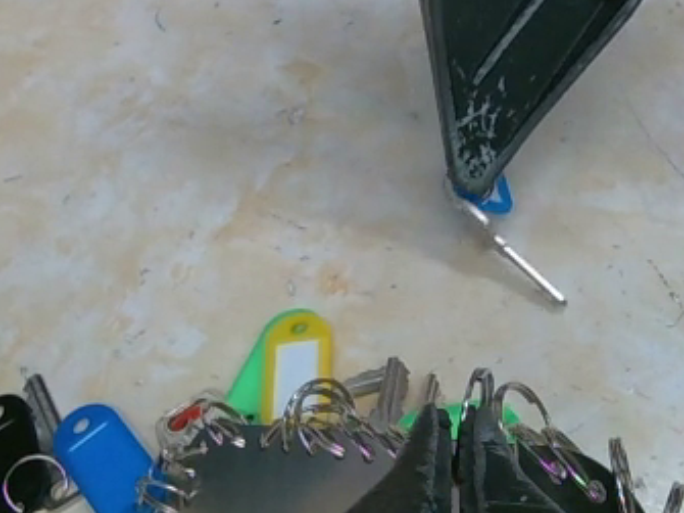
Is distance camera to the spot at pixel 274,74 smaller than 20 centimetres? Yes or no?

no

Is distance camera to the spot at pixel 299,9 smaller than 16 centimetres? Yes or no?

no

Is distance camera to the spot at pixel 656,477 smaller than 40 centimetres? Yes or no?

yes

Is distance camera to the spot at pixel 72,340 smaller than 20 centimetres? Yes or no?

no

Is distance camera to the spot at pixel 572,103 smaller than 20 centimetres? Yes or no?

no

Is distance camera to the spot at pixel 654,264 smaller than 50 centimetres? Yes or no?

yes

